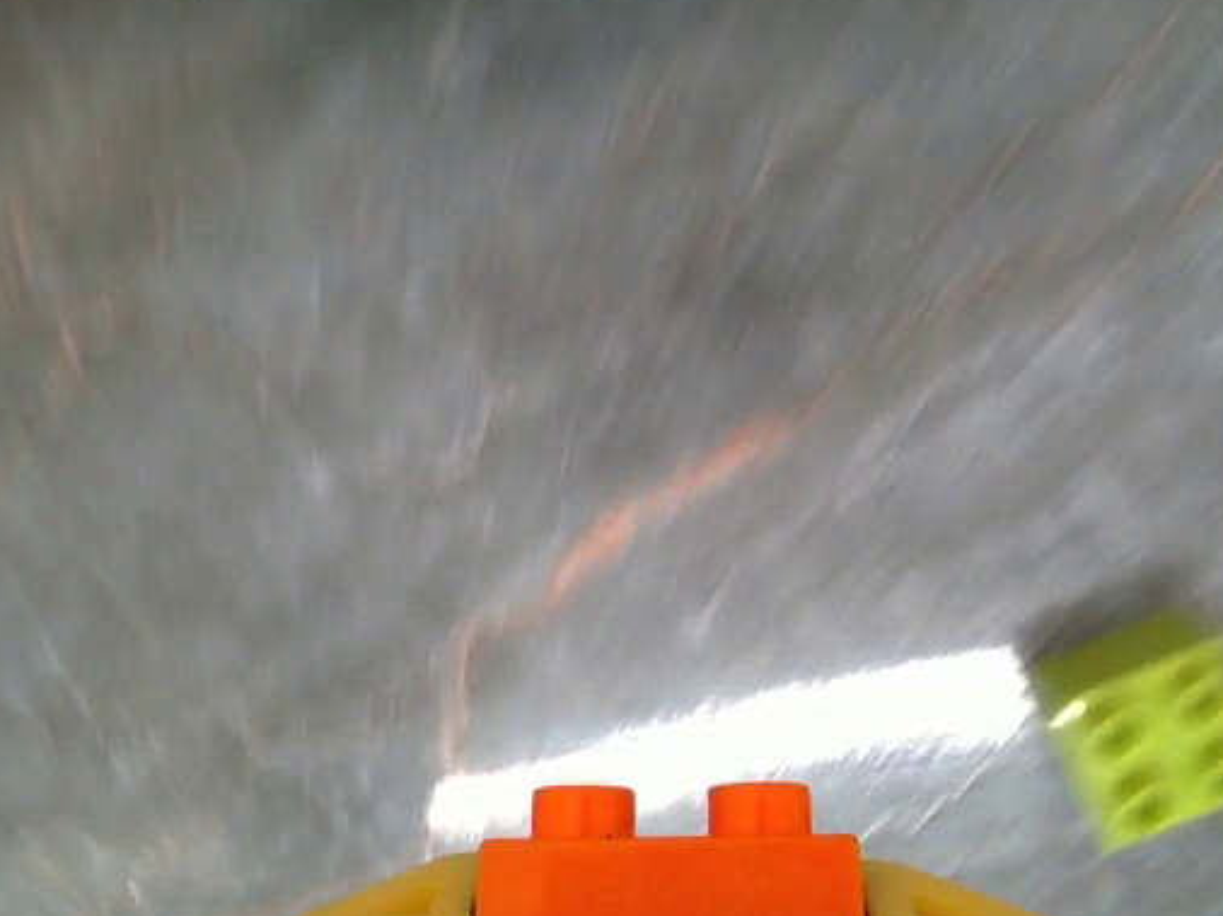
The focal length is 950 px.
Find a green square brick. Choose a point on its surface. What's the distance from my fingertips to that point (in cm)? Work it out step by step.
Where the fingertips would meet: at (690, 910), depth: about 9.3 cm
Green square brick: at (1151, 709), depth: about 16.7 cm
Forward = object depth - fingertip depth = 16.7 - 9.3 = 7.4 cm
Right of the fingertips: about 8.2 cm
Down from the fingertips: about -0.8 cm
Straight-line distance = sqrt(forward^2 + right^2 + down^2) = sqrt(7.4^2 + 8.2^2 + (-0.8)^2) = 11.1 cm
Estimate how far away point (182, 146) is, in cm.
16.8
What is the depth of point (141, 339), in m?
0.18
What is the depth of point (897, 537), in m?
0.18
